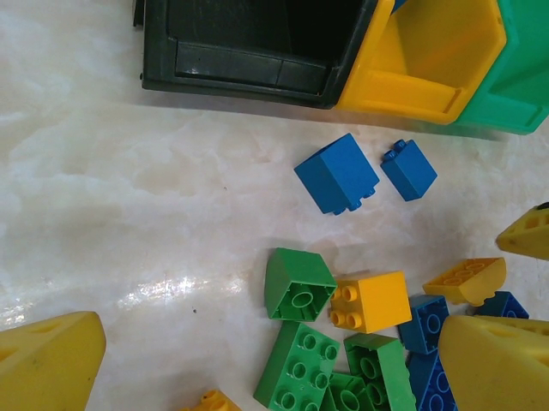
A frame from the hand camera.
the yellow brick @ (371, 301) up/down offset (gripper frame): 6.7 centimeters down
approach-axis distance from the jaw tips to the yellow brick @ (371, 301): 8.8 centimeters
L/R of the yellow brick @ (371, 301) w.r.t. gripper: Right
